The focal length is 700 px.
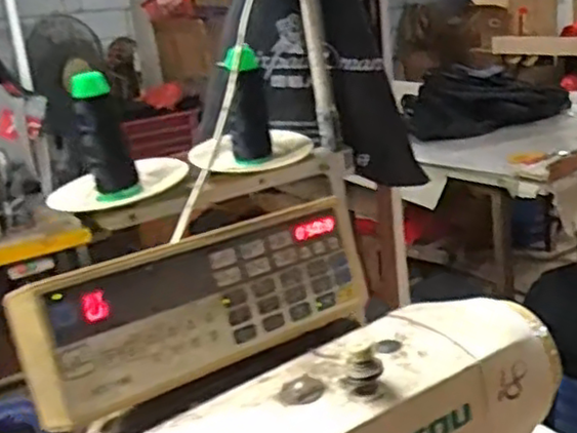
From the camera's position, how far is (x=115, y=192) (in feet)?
2.180

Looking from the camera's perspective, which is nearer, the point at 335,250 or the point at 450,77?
the point at 335,250

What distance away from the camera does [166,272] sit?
455mm

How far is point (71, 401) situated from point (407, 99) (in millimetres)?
1979

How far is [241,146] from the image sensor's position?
0.719m

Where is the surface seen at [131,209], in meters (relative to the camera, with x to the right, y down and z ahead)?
(-0.136, -0.007, 0.668)

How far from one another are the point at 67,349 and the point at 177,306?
0.222ft

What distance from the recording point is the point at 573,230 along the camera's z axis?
159.7 cm

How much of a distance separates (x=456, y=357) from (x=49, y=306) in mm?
244

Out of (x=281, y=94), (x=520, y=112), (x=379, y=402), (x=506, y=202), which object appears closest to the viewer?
(x=379, y=402)

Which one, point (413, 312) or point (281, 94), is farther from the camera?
point (281, 94)

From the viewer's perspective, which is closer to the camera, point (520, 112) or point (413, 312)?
point (413, 312)

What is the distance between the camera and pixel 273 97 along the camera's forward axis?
76.1 centimetres

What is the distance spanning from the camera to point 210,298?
1.512 feet

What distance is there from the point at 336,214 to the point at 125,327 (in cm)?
16.1

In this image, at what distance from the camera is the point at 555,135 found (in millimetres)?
2083

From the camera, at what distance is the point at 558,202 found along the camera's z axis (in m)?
1.551

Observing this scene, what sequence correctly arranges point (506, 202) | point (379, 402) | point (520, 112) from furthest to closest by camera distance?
point (520, 112)
point (506, 202)
point (379, 402)

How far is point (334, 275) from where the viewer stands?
0.501 metres

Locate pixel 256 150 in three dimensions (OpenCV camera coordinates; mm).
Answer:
(-28, -68, 727)

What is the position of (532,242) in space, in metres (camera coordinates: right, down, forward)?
(1.003, 0.109, 2.741)

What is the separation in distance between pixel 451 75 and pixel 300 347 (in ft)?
5.919

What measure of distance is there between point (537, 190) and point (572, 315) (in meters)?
0.333
